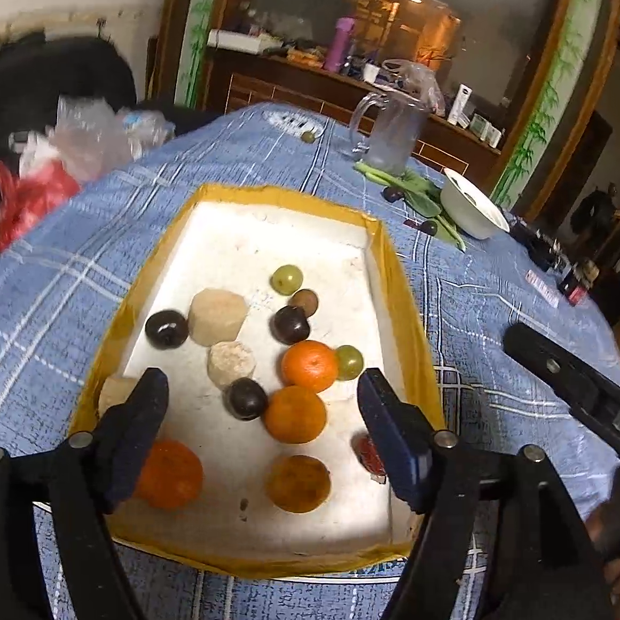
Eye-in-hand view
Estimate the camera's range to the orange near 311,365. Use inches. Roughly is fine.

That's 8 inches.

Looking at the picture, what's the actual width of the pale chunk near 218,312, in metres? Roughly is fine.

Approximately 0.03 metres.

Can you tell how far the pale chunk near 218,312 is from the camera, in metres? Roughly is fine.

0.21 metres or so.

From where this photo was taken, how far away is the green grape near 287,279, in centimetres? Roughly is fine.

I'd estimate 26 centimetres.

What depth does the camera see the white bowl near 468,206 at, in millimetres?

415 millimetres or so.

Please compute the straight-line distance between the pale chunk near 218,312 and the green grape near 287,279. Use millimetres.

About 75 millimetres apart.

